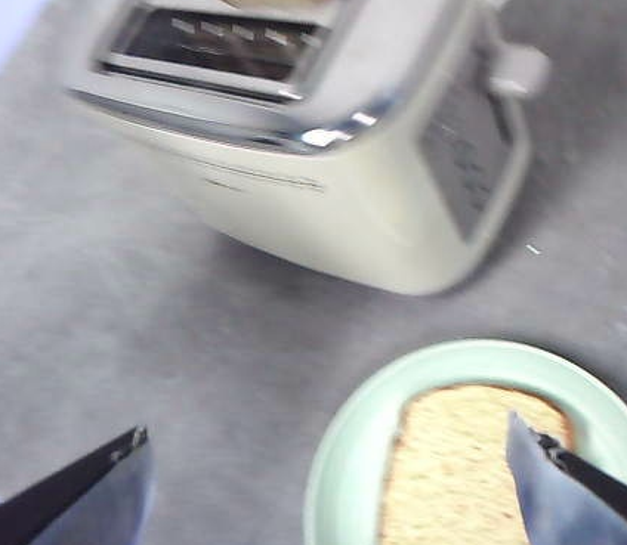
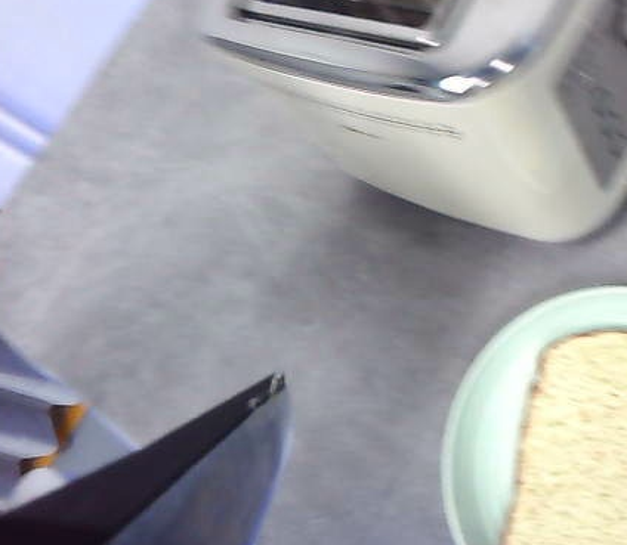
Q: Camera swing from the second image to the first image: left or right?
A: right
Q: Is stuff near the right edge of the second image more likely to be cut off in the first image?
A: no
